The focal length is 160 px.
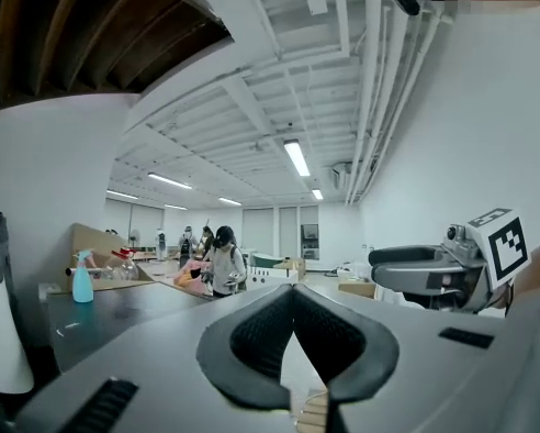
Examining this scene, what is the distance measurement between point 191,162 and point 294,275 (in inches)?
127.52

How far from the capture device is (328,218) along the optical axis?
4.49 metres

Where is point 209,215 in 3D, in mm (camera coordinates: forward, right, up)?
(5378, -1998, 5)

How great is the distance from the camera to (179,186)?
13.632ft

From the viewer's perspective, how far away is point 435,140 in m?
0.85

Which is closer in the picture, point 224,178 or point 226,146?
point 226,146

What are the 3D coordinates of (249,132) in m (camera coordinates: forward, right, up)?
(2.297, -0.324, 1.242)

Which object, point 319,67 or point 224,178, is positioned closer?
point 319,67

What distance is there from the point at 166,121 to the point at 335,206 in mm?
4267

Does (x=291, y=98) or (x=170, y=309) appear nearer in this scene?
(x=170, y=309)

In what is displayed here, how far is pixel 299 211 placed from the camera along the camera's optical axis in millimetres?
4894

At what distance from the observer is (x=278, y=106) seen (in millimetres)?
1728

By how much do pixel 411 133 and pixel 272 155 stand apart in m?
2.30

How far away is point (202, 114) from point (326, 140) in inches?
72.86

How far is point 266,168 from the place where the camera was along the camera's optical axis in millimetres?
3637

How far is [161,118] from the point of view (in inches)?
74.71

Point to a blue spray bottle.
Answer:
[82,279]

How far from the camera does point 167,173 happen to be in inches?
151.62
